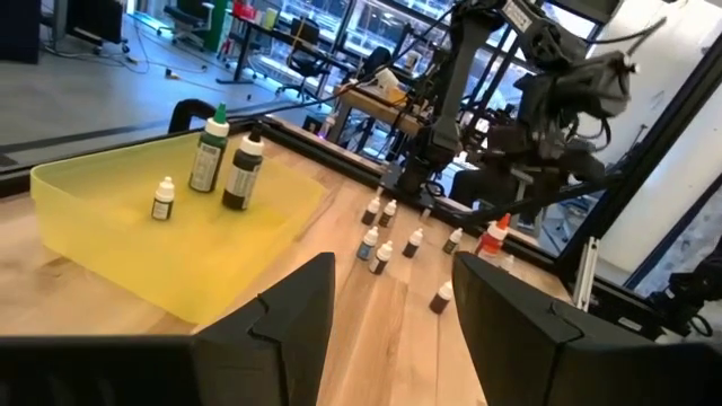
If we only count the gripper's forward direction, how far is the yellow tray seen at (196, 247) from the fingertips? (Unit: cm)
25.3 cm
How far must the arm move sideways so the gripper is aligned with the green bottle? (Unit: cm)
left by 19.8 cm
distance left right from fingers to the yellow tray? (Unit: cm)
left by 18.8 cm
How far away does the green bottle sit from the point where this was shot? (Unit: cm)
45.7 cm
